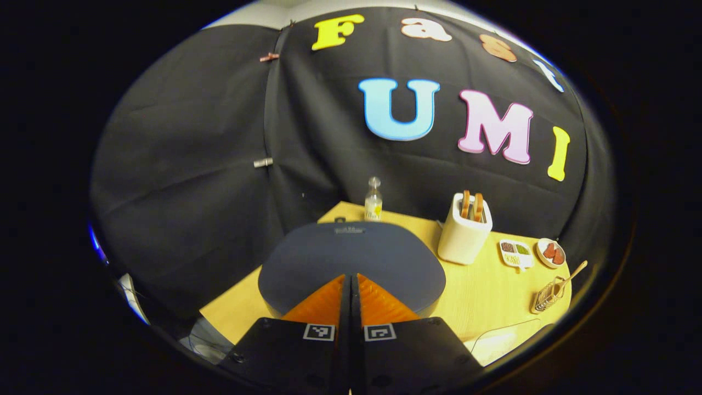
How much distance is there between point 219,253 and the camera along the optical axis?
61.1 cm

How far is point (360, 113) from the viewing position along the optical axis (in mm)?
659

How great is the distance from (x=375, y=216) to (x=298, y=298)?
510 mm

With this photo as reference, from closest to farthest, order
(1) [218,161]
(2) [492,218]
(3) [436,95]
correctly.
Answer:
(3) [436,95], (1) [218,161], (2) [492,218]

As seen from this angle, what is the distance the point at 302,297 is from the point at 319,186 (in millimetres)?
760

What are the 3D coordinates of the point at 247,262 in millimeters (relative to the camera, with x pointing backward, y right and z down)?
(-758, -576, 369)

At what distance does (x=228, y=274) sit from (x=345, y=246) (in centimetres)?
85.1

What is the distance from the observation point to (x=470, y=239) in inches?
15.37

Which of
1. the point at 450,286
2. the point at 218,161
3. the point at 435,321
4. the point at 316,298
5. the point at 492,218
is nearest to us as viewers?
the point at 435,321

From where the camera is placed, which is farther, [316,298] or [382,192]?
[382,192]

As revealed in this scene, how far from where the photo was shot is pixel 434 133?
594 millimetres

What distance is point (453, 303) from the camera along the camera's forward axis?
311 mm

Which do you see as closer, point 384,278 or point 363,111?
point 384,278

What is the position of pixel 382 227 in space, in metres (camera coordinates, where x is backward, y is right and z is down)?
(-0.237, 0.036, 0.040)

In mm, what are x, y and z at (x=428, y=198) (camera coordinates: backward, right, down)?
(-714, 307, -11)

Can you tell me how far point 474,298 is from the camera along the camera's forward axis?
306 millimetres

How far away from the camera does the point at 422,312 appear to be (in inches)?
4.76

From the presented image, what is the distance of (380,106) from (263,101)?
602mm

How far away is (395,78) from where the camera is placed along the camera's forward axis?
536 millimetres

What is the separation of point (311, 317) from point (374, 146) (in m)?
0.72

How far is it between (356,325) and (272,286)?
0.11 meters

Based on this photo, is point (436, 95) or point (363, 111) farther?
point (363, 111)

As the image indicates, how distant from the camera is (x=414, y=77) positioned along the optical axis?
0.51 meters
